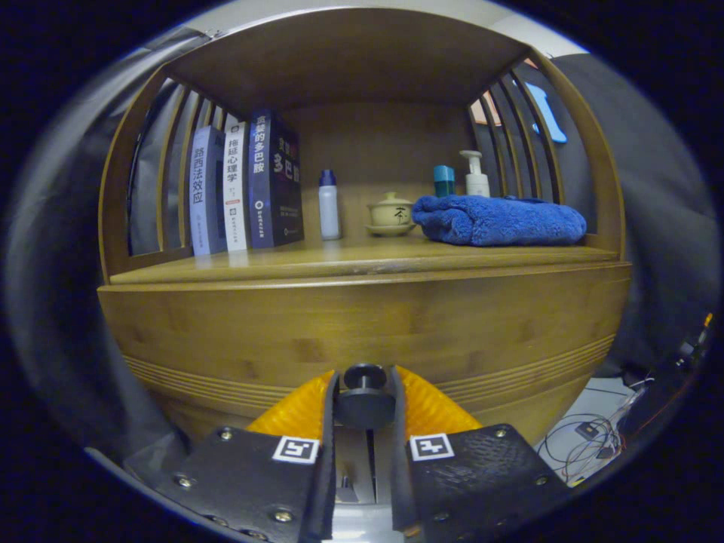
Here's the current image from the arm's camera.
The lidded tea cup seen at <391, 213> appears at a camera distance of 40.1 centimetres.
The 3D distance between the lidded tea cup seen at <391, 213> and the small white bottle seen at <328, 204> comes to 11.0 centimetres.
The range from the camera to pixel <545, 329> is 14.9 centimetres.
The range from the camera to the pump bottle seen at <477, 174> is 41.4 centimetres.
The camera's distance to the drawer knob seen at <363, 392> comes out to 11.6 centimetres.
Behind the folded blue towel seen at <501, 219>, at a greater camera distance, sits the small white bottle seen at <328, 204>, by 21.6 centimetres.
